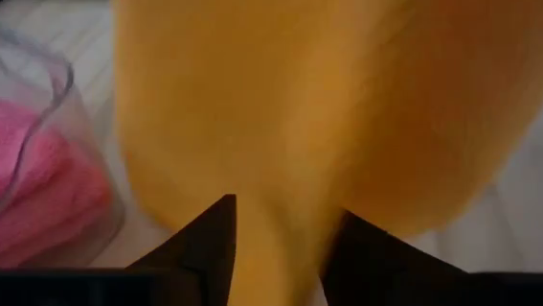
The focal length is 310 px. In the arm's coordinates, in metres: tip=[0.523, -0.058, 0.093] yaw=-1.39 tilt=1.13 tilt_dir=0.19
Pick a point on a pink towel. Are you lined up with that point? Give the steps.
Pink towel: at (60, 199)
Going straight down, the gripper lands at: (269, 304)
Offset right in the picture ≈ -0.110 m
Offset up in the picture ≈ 0.034 m
Picture right, in the arm's axes = (cos(yaw), sin(yaw)) = (cos(-1.39), sin(-1.39)) = (0.180, -0.984)
Picture up, in the arm's axes = (-sin(yaw), cos(yaw)) = (0.984, 0.180)
Move = offset right × picture right + offset up × picture up = -0.110 × (0.180, -0.984) + 0.034 × (0.984, 0.180) = (0.014, 0.114) m
Target = tip + move = (0.523, -0.058) + (0.014, 0.114) = (0.537, 0.056) m
Length of the move = √(0.014² + 0.114²) = 0.115 m
Lined up (within 0.02 m)? 0.115 ≥ 0.02, so no
